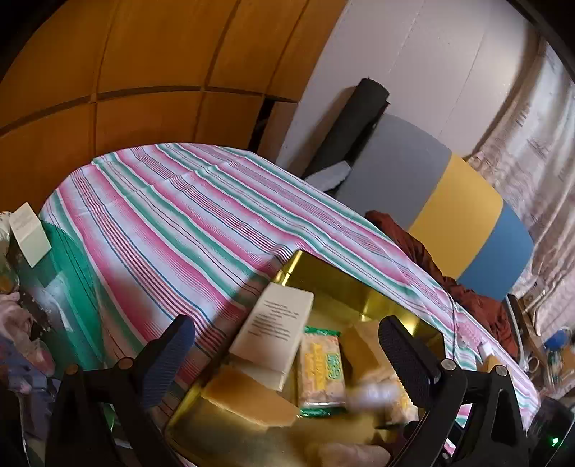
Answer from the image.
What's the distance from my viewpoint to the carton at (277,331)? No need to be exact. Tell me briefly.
0.19 m or so.

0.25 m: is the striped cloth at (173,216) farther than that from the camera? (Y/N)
Y

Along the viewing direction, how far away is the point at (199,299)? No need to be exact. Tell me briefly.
Maybe 0.24 m.

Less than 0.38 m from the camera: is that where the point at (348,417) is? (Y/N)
Y

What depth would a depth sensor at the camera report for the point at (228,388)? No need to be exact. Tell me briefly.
The point at (228,388) sits about 0.14 m away.

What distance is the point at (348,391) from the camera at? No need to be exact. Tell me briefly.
Around 0.20 m.

